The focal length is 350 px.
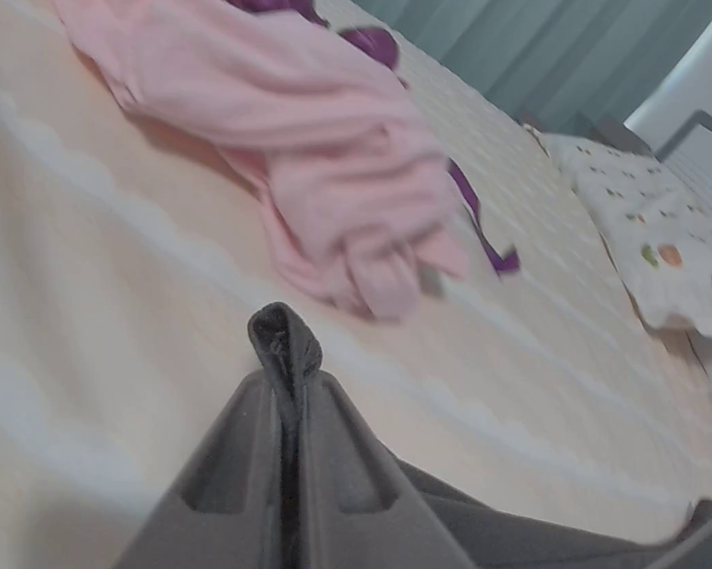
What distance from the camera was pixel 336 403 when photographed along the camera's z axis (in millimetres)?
87

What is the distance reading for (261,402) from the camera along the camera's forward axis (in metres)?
0.09

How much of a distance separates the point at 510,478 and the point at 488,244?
0.575 ft

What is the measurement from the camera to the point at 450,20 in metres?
1.02

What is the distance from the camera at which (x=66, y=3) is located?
121 millimetres

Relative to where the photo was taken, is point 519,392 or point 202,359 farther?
point 519,392

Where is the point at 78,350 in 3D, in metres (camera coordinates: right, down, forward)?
(-0.075, 0.023, 0.082)

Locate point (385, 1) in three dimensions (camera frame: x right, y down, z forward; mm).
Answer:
(147, -969, 998)

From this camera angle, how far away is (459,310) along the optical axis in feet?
0.69

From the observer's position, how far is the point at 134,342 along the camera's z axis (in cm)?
9.4

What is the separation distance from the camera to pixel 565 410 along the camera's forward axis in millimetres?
225

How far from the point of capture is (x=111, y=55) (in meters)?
0.12

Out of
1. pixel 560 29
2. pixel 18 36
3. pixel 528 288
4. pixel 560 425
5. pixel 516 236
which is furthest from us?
pixel 560 29

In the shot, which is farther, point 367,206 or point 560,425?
point 560,425

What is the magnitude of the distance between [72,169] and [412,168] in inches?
5.42

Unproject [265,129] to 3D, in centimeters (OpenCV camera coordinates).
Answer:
(-3.5, -6.2, 13.0)

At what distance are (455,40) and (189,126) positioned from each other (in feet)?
4.29

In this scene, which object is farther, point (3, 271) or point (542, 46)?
point (542, 46)

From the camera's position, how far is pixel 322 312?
0.15 meters

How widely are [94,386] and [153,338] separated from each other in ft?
0.07

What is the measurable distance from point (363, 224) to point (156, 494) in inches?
4.35

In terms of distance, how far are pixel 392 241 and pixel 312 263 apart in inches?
1.30

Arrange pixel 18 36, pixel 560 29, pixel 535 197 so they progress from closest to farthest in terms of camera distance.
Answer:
pixel 18 36 < pixel 535 197 < pixel 560 29
